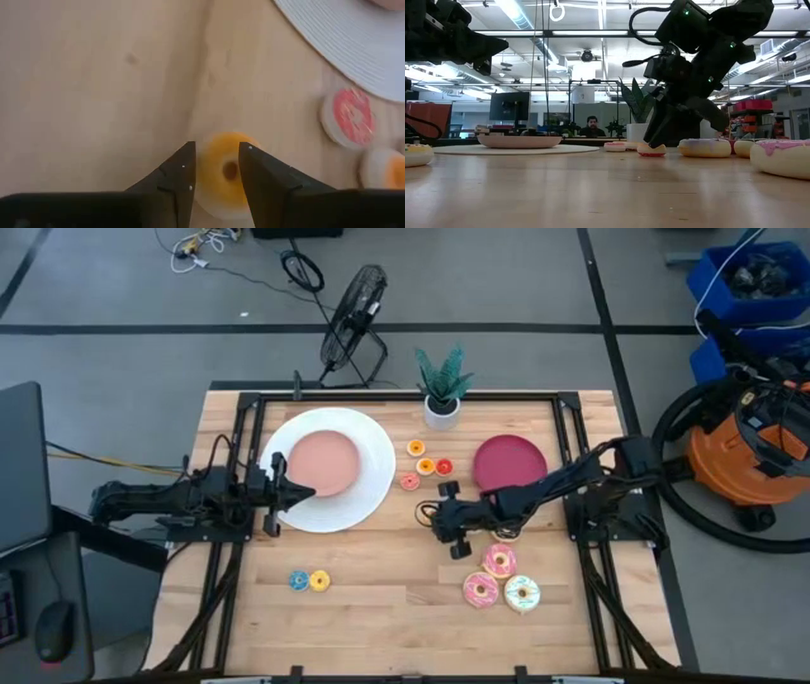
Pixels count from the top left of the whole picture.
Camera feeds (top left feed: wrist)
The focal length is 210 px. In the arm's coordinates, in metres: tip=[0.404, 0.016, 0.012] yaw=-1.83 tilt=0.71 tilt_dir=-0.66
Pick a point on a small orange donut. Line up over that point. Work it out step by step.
Small orange donut: at (225, 174)
Spot straight below the gripper: (216, 151)
Error right in the image ≈ 0.005 m
Error up in the image ≈ -0.012 m
Image right, in the arm's axes = (cos(yaw), sin(yaw)) = (cos(-1.83), sin(-1.83)) = (-0.256, -0.967)
Image up, in the arm's axes = (-sin(yaw), cos(yaw)) = (0.967, -0.256)
Move = error right × image right + error up × image up = 0.005 × (-0.256, -0.967) + (-0.012) × (0.967, -0.256) = (-0.013, -0.002) m
Goal = tip + move = (0.404, 0.016) + (-0.013, -0.002) = (0.391, 0.014) m
Distance to move = √((-0.013)² + (-0.002)²) = 0.013 m
Lined up before the move (within 0.02 m)? 0.013 < 0.02, so yes
